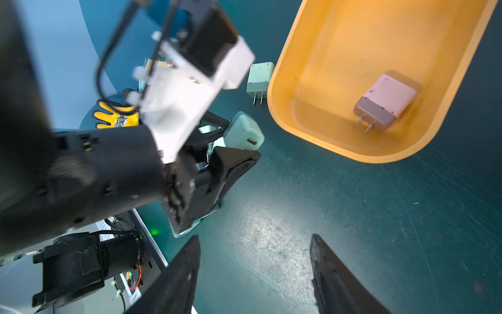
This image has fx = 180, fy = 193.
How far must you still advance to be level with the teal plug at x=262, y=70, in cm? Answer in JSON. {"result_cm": 23.7}
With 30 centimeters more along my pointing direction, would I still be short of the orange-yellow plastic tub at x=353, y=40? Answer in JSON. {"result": false}
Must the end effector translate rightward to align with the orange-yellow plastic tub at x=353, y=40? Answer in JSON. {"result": true}
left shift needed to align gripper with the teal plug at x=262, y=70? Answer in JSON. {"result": false}
